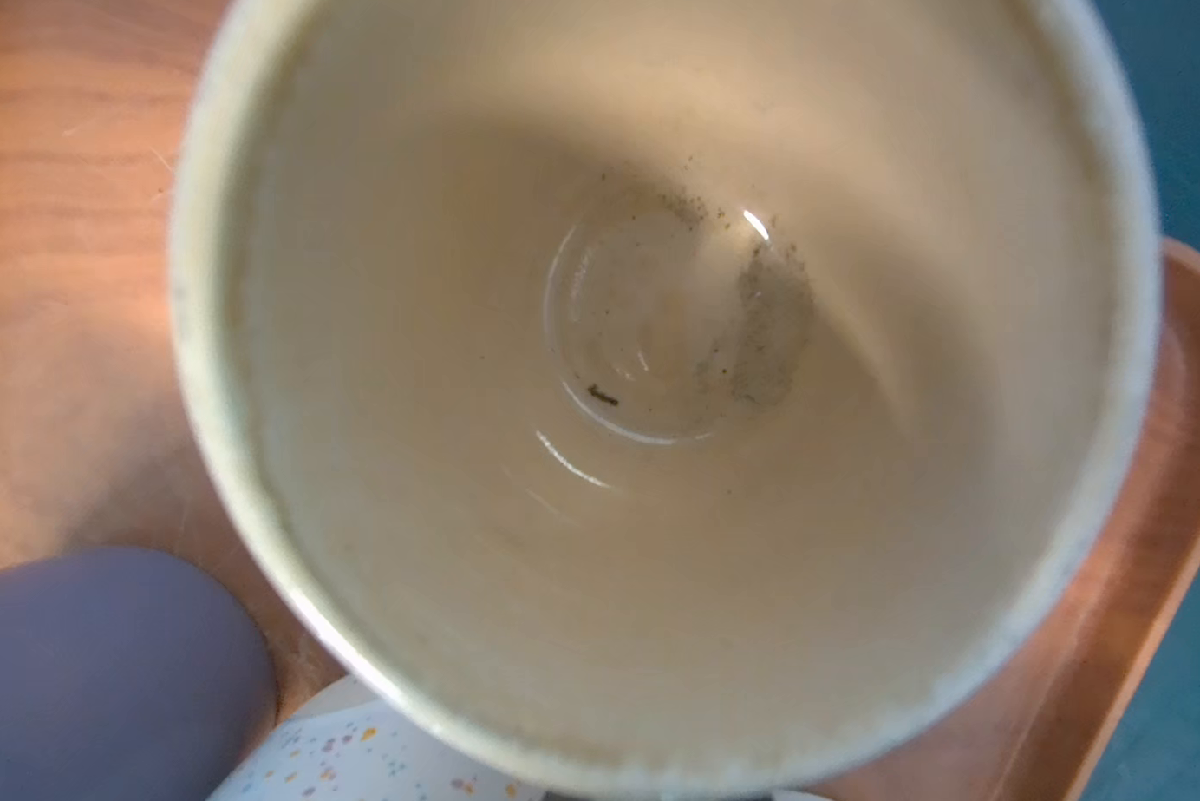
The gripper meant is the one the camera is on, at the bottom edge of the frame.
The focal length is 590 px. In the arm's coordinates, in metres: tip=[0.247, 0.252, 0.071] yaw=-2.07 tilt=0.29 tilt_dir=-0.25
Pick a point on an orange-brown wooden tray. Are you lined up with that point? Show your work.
Orange-brown wooden tray: at (38, 46)
Spot straight below the gripper: (650, 588)
Offset right in the image ≈ -0.142 m
Offset up in the image ≈ 0.123 m
Image right, in the arm's axes = (cos(yaw), sin(yaw)) = (cos(-2.07), sin(-2.07)) = (-0.479, -0.878)
Image up, in the arm's axes = (-sin(yaw), cos(yaw)) = (0.878, -0.479)
Move = offset right × image right + offset up × image up = -0.142 × (-0.479, -0.878) + 0.123 × (0.878, -0.479) = (0.176, 0.066) m
New position = tip + move = (0.247, 0.252) + (0.176, 0.066) = (0.423, 0.318) m
Length of the move = √(0.176² + 0.066²) = 0.188 m
Lined up (within 0.02 m)? 0.188 ≥ 0.02, so no
